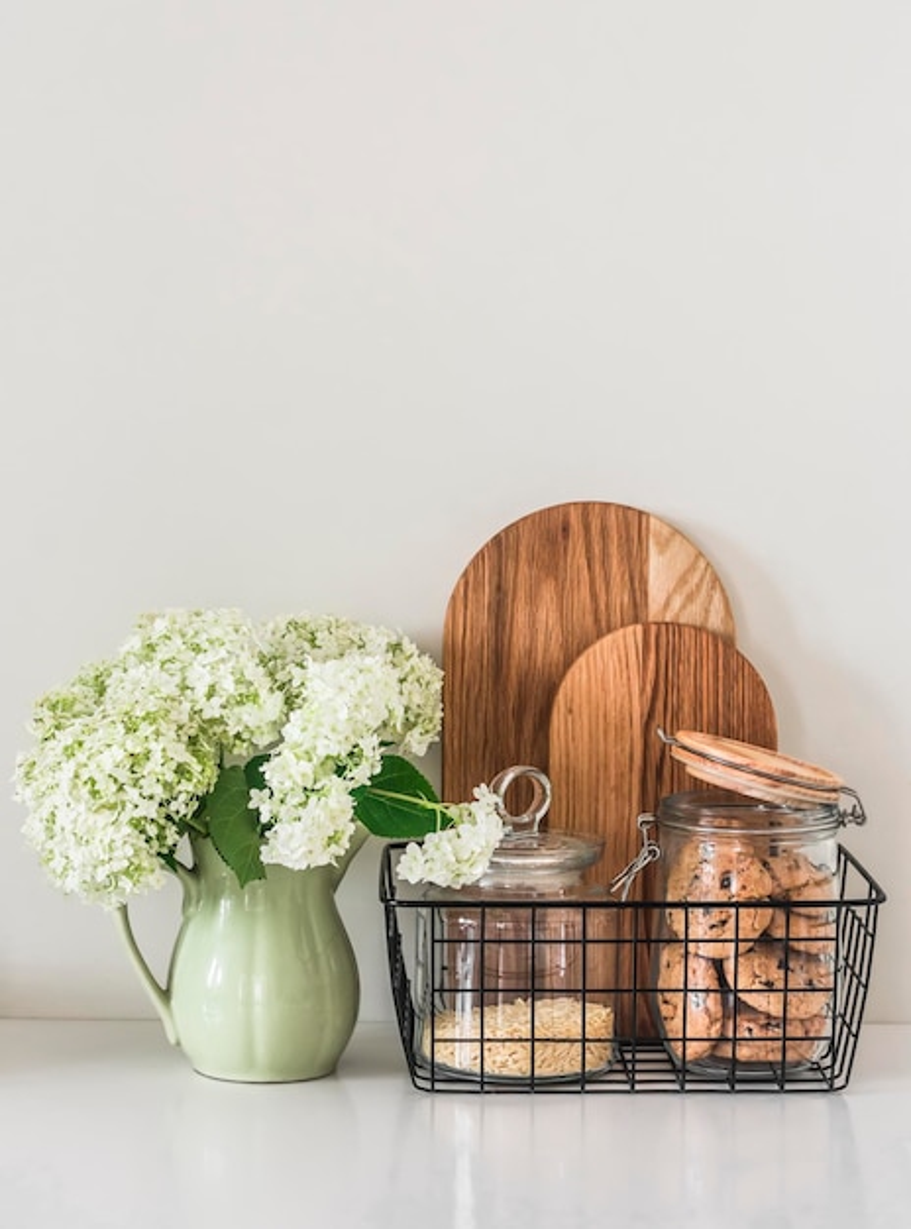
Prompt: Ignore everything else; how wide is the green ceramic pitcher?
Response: About 0.15 m

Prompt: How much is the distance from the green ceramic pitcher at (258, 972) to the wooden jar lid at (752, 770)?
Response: About 0.32 m

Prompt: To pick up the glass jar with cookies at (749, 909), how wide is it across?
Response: About 0.10 m

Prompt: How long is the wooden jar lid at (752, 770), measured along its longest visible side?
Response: About 0.11 m

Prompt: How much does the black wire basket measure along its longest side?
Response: About 0.29 m

